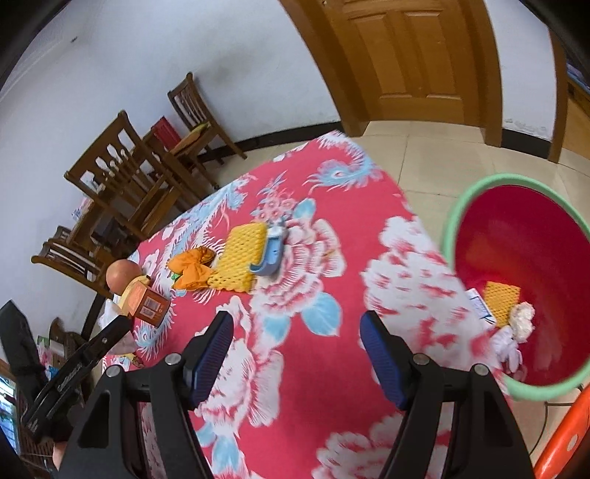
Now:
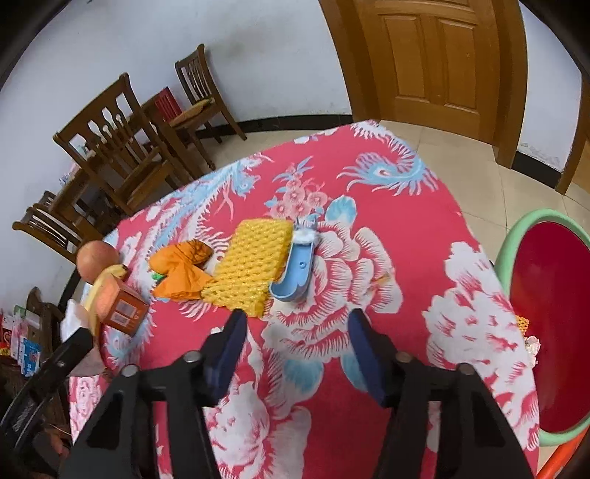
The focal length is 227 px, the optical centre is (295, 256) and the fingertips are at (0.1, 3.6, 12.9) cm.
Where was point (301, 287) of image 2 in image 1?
[273, 266]
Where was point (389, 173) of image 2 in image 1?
[343, 174]
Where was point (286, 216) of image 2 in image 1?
[266, 220]
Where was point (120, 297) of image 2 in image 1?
[147, 295]
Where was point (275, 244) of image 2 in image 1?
[254, 239]
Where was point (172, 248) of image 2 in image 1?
[185, 253]
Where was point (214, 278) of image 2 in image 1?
[216, 270]
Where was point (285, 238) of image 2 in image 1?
[261, 235]
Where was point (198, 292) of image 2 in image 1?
[205, 282]
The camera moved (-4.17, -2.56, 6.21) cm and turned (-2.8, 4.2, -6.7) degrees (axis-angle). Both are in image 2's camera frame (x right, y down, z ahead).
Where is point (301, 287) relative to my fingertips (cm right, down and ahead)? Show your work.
Same point in image 1: (273, 266)
Lens distortion: small
Without the rotation = (273, 266) rotated by (2.8, -4.2, 6.7) degrees = (256, 251)
Parallax in x = 256 - 301 = -45 px
Pixels from centre = 256 - 295 = -39 px
Depth = (focal length · move right - pixels from centre · move ahead) / parallax = (227 · (-4.17) - (-39) · 6.21) / (-45) = (-946.59 - (-242.19)) / (-45) = -704.4 / (-45) = 15.7 cm
Right of the camera = (x - centre x) · depth / focal length = (301 - 295) · 15.7 / 227 = 0.4 cm
Down from the camera = (y - centre y) · depth / focal length = (287 - 256) · 15.7 / 227 = 2.1 cm
Offset = (right, down, depth) - fingertips = (0.4, 2.1, 15.7) - (0.1, 3.6, 12.9) = (0.3, -1.5, 2.8) cm
If I closed now, would that point be between the fingertips? no
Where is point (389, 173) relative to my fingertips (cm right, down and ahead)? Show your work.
Same point in image 1: (343, 174)
Lens distortion: too large to triangulate
Estimated depth ≈ 20.2 cm
Right of the camera ≈ 9.4 cm
Down from the camera ≈ -8.3 cm
Offset = (right, down, depth) - fingertips = (9.4, -8.3, 20.2) - (0.1, 3.6, 12.9) = (9.3, -11.9, 7.3) cm
If I closed now, would that point be between the fingertips? no
